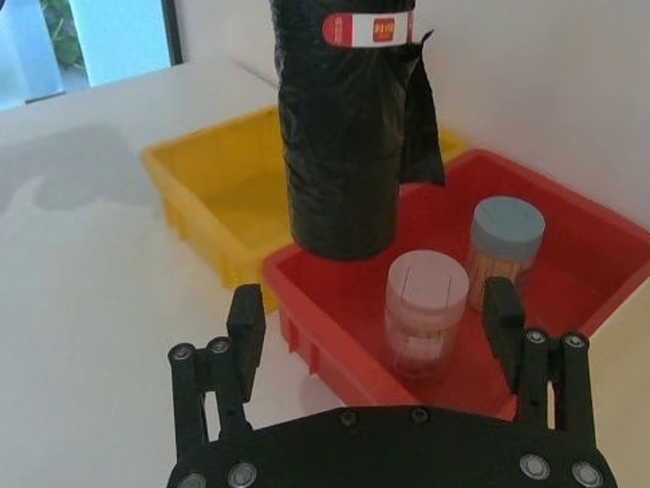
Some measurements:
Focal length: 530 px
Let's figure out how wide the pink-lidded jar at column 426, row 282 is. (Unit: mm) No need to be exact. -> 45
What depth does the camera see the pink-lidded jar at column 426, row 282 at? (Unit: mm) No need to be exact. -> 322
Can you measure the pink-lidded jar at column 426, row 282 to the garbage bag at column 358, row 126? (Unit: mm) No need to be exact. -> 173
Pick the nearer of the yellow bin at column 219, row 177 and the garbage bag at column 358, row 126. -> garbage bag
